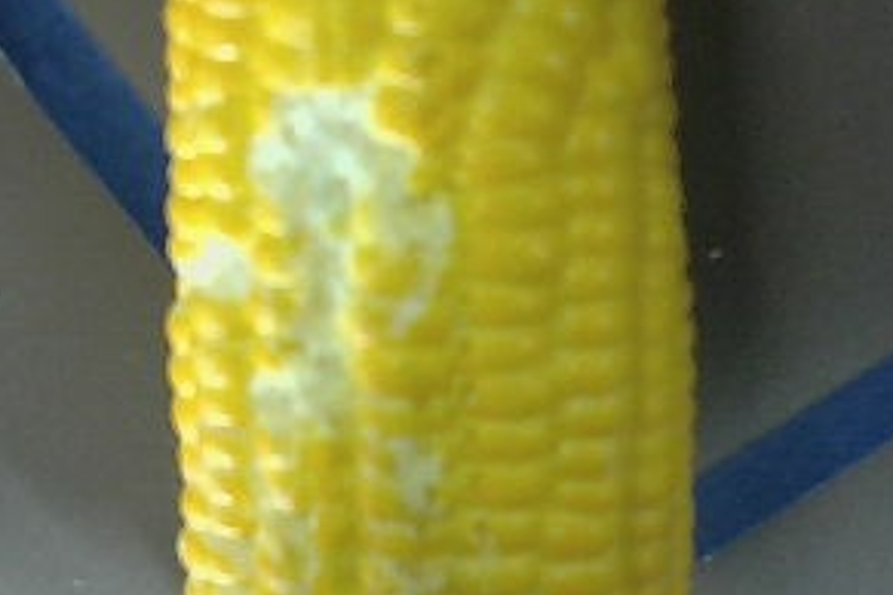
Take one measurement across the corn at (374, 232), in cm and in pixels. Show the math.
True span: about 4.4 cm
Endpoints: (172, 235), (678, 230)
Apparent span = sqrt((678 - 172)^2 + (235 - 230)^2) = 506 px
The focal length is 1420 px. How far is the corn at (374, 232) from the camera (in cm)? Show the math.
Depth = focal length * true span / apparent span = 1420 * 4.4 / 506 = 12.3 cm
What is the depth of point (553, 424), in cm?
12.0
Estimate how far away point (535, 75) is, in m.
0.114
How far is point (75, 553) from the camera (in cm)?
17.2
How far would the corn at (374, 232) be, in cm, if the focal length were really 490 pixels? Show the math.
Depth = focal length * true span / apparent span = 490 * 4.4 / 506 = 4.3 cm
